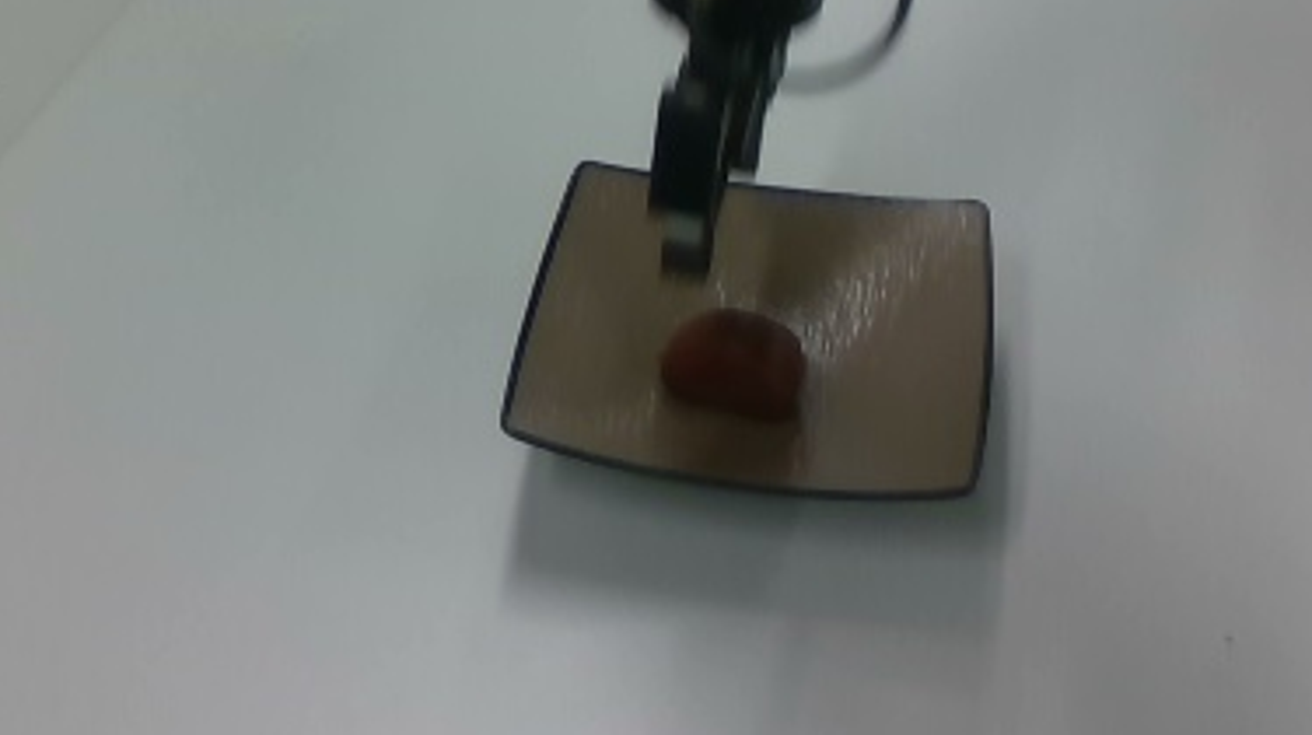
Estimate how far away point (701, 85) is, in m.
0.887
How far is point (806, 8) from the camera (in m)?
0.889
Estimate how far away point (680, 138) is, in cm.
88.2
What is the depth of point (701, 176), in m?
0.884
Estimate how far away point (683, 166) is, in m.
0.885
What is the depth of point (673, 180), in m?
0.914
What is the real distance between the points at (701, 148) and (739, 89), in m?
0.044
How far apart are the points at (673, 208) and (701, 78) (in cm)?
5.5
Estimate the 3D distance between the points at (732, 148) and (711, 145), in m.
0.036
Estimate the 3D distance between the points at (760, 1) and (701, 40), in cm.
3.1
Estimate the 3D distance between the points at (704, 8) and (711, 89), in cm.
3.3
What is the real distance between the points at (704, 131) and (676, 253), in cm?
7.4
